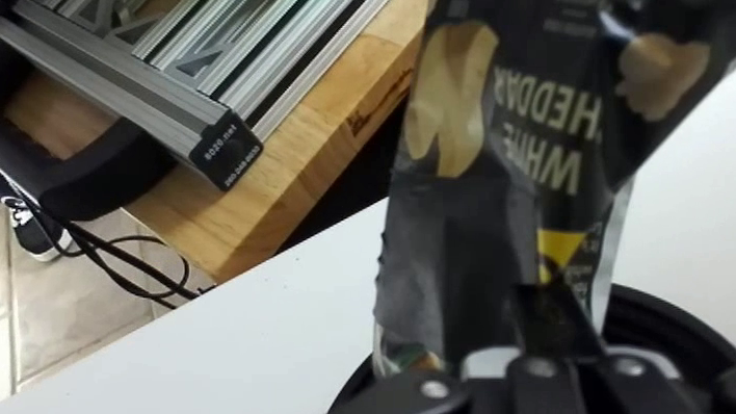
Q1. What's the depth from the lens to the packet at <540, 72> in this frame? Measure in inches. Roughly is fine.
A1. 6 inches

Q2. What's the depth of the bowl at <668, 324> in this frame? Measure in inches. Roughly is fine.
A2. 11 inches

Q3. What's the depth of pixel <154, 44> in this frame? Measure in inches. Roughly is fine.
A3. 20 inches

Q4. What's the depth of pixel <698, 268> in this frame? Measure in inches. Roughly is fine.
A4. 13 inches

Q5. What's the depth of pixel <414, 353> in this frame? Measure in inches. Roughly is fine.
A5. 8 inches

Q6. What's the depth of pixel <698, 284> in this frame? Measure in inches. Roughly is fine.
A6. 13 inches

